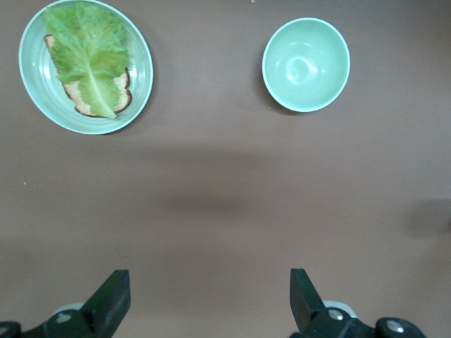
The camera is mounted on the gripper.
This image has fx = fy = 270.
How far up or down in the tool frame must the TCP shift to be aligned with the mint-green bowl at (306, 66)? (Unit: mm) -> For the arm to point straight at the mint-green bowl at (306, 66), its up/down shift in gripper coordinates is 208 millimetres up.
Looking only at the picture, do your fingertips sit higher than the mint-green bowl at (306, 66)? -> No.
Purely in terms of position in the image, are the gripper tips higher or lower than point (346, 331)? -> In the image, the gripper tips appear higher than point (346, 331).
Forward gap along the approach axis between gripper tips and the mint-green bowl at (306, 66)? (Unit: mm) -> The approach depth from the fingertips to the mint-green bowl at (306, 66) is about 296 millimetres.
